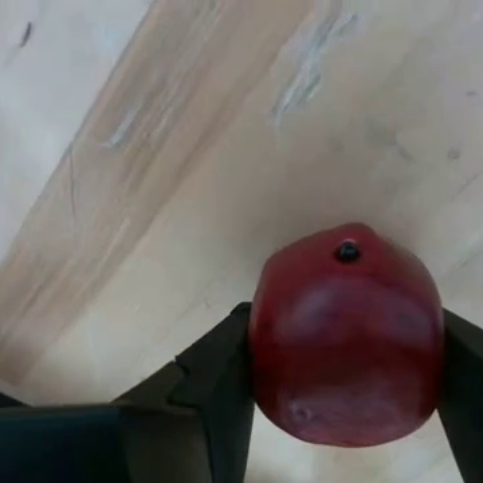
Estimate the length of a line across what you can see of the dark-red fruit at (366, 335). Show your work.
Real span ≈ 3.9 cm
Edges: (250, 335), (443, 335)
Span in the image = 443 − 250 = 193 px
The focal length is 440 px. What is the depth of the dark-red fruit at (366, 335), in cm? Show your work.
Depth = focal length × real span / span in the image = 440 × 3.9 / 193 = 8.9 cm
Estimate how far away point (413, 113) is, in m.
0.096
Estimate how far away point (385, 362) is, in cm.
8.4
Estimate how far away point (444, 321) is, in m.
0.094
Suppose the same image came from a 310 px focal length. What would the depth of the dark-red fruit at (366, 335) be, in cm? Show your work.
Depth = focal length × real span / span in the image = 310 × 3.9 / 193 = 6.3 cm
